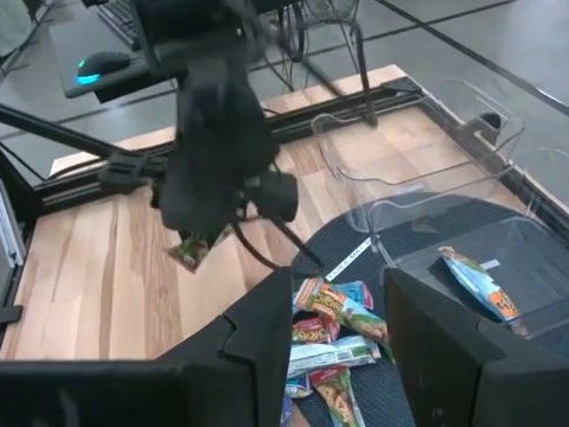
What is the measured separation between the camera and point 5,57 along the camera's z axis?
3.984 m

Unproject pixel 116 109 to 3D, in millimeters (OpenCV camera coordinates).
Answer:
(-1224, -759, 2868)

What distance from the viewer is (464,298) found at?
43.4 cm

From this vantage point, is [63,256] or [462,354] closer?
[462,354]

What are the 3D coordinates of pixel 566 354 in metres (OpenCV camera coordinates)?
(0.284, 0.142, 0.371)

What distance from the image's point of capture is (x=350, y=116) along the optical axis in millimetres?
731

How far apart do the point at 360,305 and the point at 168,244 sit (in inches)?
12.30

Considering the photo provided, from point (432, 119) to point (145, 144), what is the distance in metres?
0.564

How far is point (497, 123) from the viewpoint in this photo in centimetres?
60.7

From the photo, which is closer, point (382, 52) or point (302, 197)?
point (302, 197)

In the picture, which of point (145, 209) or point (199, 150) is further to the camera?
point (145, 209)

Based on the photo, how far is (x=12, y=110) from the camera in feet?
1.902

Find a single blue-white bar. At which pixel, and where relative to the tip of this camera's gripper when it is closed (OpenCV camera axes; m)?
[475, 282], offset (0.198, 0.058, 0.309)

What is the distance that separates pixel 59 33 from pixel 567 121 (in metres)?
2.316

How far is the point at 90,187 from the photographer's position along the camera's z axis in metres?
0.701

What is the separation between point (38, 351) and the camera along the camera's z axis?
49.1cm

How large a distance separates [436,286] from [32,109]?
352.3 centimetres

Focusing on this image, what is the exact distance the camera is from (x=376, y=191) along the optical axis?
23.08 inches
